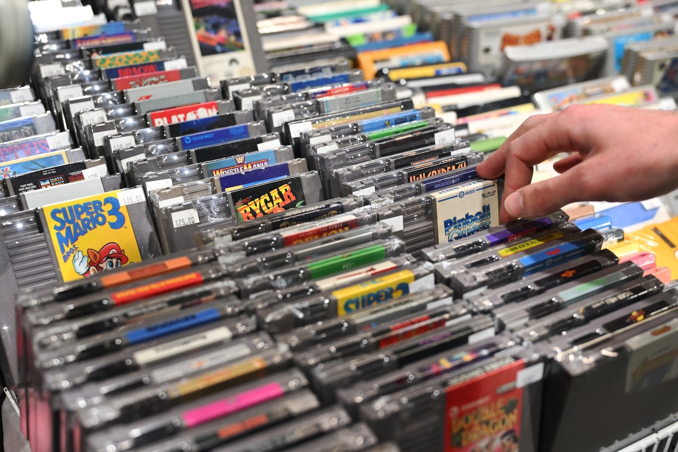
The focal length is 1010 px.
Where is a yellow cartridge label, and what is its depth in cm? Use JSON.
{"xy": [373, 292], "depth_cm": 61.3}
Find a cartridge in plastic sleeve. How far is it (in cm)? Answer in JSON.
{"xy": [181, 388], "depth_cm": 54.3}
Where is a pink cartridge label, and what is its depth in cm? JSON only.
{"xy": [232, 404], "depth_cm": 53.6}
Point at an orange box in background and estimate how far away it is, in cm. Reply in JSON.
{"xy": [401, 54], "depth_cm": 131.5}
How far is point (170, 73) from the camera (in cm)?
93.0
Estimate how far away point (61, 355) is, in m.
0.56
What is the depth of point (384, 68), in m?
1.25
